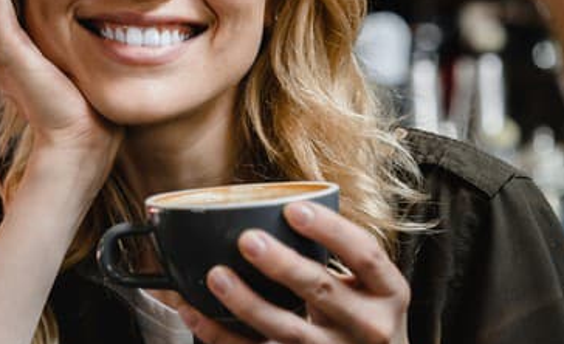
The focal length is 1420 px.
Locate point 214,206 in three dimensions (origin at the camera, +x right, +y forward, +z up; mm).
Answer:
(-44, 926, -23)

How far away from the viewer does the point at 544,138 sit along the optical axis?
2.68m

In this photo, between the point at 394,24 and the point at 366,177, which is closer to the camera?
the point at 366,177

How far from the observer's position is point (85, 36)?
1.29 metres

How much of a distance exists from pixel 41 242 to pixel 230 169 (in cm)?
27

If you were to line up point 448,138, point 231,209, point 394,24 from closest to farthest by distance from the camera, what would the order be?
point 231,209, point 448,138, point 394,24

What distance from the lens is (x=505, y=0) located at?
3.52 m

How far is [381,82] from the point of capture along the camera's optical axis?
1.66 meters

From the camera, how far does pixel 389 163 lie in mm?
1345

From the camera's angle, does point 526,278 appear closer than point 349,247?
No

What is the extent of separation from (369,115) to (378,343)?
1.56ft

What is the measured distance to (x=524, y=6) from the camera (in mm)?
3398

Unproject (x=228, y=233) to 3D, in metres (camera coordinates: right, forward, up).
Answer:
(-0.03, 0.93, -0.04)

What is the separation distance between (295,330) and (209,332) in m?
0.08

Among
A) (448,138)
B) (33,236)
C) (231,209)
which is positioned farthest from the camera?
(448,138)

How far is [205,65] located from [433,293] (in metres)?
0.29

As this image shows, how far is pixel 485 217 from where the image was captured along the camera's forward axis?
128 centimetres

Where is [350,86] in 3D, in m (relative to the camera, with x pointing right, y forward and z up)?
(0.07, 1.43, 0.09)

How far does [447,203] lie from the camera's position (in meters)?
1.29

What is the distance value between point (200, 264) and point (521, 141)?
2.17m

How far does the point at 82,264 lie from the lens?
1340 millimetres

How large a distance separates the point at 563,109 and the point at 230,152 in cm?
171

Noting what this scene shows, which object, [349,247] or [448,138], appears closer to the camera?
[349,247]
